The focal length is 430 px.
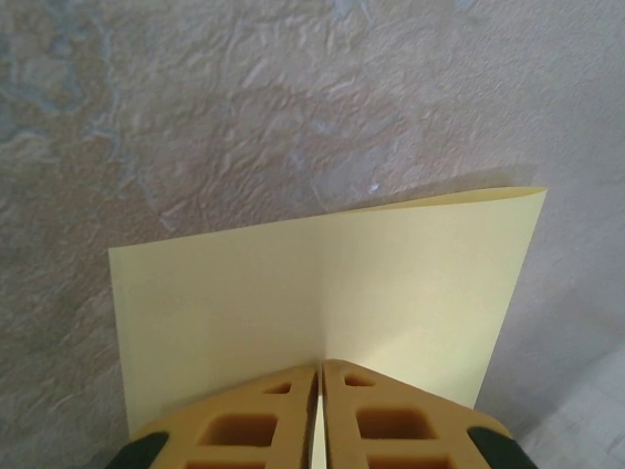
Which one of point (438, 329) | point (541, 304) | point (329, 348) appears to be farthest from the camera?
point (541, 304)

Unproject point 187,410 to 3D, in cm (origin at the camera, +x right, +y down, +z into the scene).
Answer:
(-2.0, 2.9, 7.1)

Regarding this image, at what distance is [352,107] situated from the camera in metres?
0.071

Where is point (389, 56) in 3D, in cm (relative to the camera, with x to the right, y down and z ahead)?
(1.3, -3.0, 7.1)

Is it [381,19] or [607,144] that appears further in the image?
[607,144]

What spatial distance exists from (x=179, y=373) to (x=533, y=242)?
0.101 m

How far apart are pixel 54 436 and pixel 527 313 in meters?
0.130

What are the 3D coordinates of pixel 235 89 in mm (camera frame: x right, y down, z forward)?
(-11, -20, 59)

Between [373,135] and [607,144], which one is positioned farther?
[607,144]

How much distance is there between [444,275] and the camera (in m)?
0.102

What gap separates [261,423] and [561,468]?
0.239 meters

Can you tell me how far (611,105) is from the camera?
116 mm

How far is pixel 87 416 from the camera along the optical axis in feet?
0.221

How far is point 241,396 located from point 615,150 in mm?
128

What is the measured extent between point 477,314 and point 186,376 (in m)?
0.081

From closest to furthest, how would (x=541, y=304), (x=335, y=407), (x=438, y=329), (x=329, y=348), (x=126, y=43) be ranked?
(x=126, y=43)
(x=335, y=407)
(x=329, y=348)
(x=438, y=329)
(x=541, y=304)

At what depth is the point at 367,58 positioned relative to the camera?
6.9 cm

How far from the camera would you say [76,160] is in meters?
0.052

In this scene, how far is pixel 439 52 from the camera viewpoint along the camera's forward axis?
3.01 inches

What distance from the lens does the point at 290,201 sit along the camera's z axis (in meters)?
0.072

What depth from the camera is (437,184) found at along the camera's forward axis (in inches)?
3.55

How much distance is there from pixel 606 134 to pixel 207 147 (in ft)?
0.383

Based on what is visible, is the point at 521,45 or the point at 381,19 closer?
the point at 381,19
